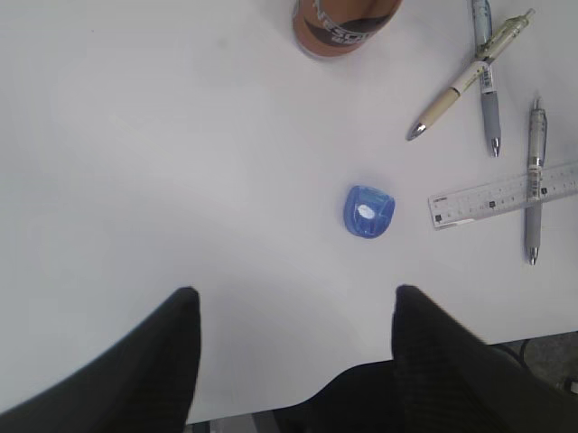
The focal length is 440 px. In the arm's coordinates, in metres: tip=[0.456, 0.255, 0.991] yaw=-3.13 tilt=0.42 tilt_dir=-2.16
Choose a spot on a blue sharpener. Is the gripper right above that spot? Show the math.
Blue sharpener: pixel (369, 212)
Where the gripper would land: (220, 233)
Offset right in the image ≈ 0.114 m
Offset up in the image ≈ 0.017 m
Image right, in the arm's axes = (cos(yaw), sin(yaw)) = (cos(-3.13), sin(-3.13)) = (-1.000, -0.012)
Image up, in the arm's axes = (-sin(yaw), cos(yaw)) = (0.012, -1.000)
Move = offset right × image right + offset up × image up = 0.114 × (-1.000, -0.012) + 0.017 × (0.012, -1.000) = (-0.114, -0.018) m
Goal = tip + move = (0.456, 0.255) + (-0.114, -0.018) = (0.342, 0.237) m
Length of the move = √((-0.114)² + (-0.018)²) = 0.115 m
Lined up (within 0.02 m)? 0.115 ≥ 0.02, so no
